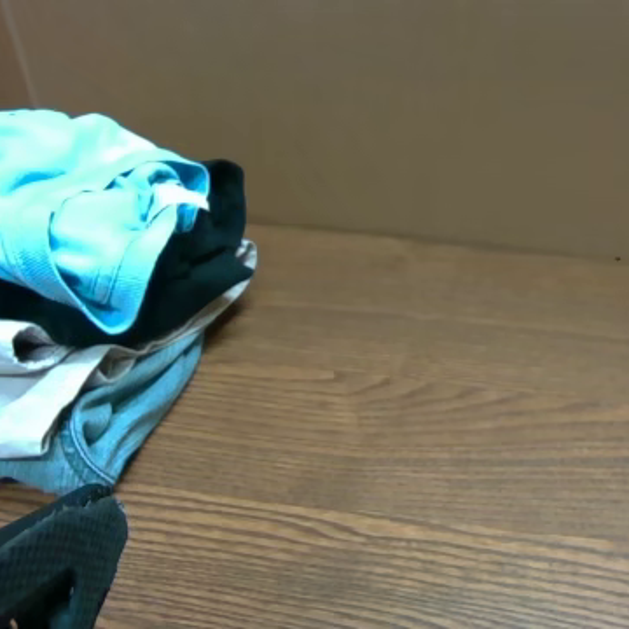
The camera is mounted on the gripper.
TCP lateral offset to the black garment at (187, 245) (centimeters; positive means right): -13
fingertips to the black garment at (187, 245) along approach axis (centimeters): 27
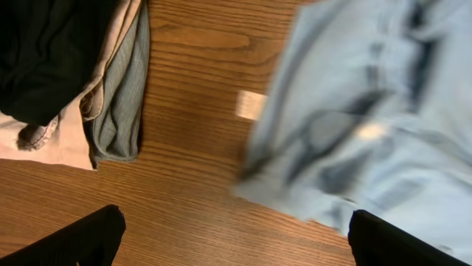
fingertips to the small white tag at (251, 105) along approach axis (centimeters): 16
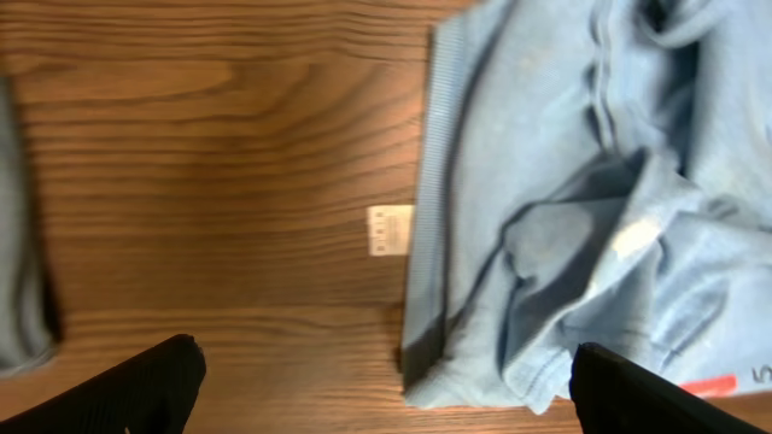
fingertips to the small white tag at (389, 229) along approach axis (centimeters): 11
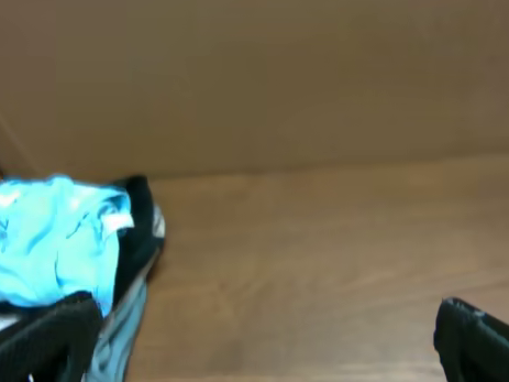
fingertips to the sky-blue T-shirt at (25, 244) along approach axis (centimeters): 22
